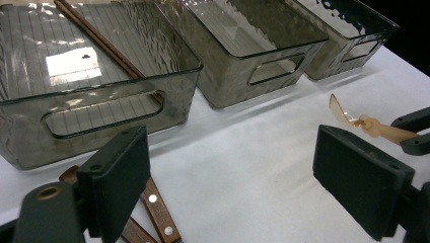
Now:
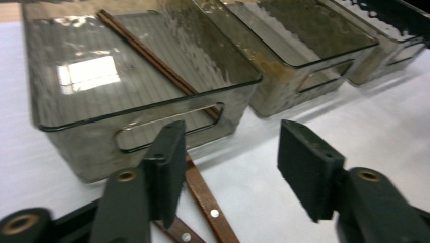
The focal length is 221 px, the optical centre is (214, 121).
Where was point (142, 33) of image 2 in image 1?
[102, 24]
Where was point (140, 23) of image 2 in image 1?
[102, 14]
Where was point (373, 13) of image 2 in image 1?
[336, 12]
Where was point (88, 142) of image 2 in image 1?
[13, 125]
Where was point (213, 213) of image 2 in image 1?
[152, 198]
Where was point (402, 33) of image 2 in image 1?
[359, 32]
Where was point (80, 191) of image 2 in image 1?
[16, 178]
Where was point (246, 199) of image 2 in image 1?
[190, 186]
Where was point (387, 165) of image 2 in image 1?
hidden
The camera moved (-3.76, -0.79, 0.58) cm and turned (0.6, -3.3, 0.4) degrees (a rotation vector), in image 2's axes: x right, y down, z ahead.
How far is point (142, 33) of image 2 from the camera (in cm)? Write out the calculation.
Same point in image 1: (102, 24)
Lens distortion: small
Without the rotation = (102, 24) rotated by (-0.6, 3.3, -0.4) degrees = (117, 30)
Disparity in x = 117 - 142 = -25 px
Pixels from centre = 117 - 214 = -97 px
Depth = (focal length · move right - pixels from centre · move ahead) / disparity = (221 · (-3.76) - (-97) · 0.58) / (-25) = (-830.96 - (-56.26)) / (-25) = -774.7 / (-25) = 31.0 cm
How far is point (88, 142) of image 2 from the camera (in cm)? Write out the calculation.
Same point in image 1: (13, 125)
Lens distortion: small
Without the rotation = (13, 125) rotated by (-0.6, 3.3, -0.4) degrees = (35, 128)
Disparity in x = 35 - 88 = -53 px
Pixels from centre = 35 - 214 = -179 px
Depth = (focal length · move right - pixels from centre · move ahead) / disparity = (221 · (-3.76) - (-179) · 0.58) / (-53) = (-830.96 - (-103.82)) / (-53) = -727.14 / (-53) = 13.7 cm
